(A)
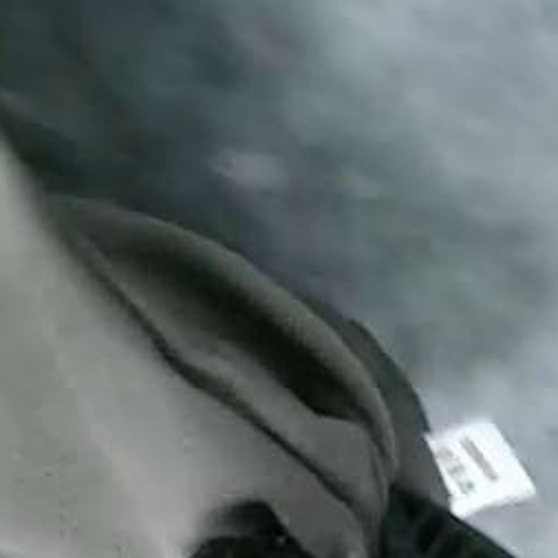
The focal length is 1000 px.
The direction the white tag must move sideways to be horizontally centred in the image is left.
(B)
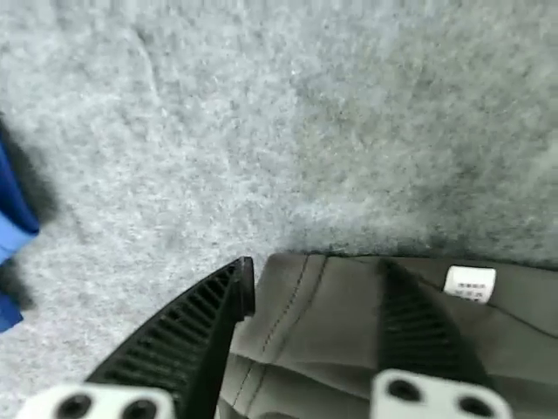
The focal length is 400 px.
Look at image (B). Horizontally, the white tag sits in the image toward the right.
